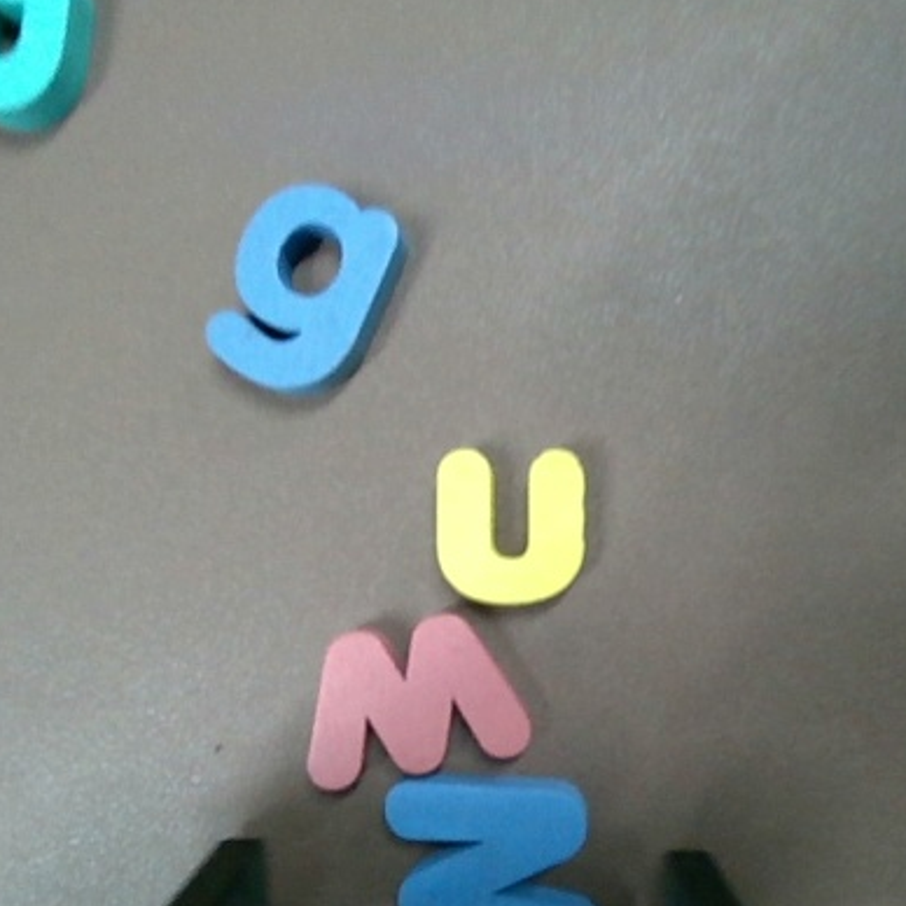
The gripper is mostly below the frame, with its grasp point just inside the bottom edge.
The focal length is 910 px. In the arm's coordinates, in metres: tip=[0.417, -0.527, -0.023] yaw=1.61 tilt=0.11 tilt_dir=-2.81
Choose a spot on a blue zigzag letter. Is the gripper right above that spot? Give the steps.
Blue zigzag letter: at (498, 897)
Where the gripper would land: (466, 903)
Gap right in the picture ≈ 0.007 m
Gap up in the picture ≈ 0.009 m
Picture right, in the arm's axes = (cos(yaw), sin(yaw)) = (cos(1.61), sin(1.61)) = (-0.039, 0.999)
Picture up, in the arm's axes = (-sin(yaw), cos(yaw)) = (-0.999, -0.039)
Move = gap right × picture right + gap up × picture up = 0.007 × (-0.039, 0.999) + 0.009 × (-0.999, -0.039) = (-0.009, 0.007) m
Goal = tip + move = (0.417, -0.527) + (-0.009, 0.007) = (0.408, -0.520) m
Distance to move = √((-0.009)² + 0.007²) = 0.011 m
Lined up (within 0.02 m)? 0.011 < 0.02, so yes
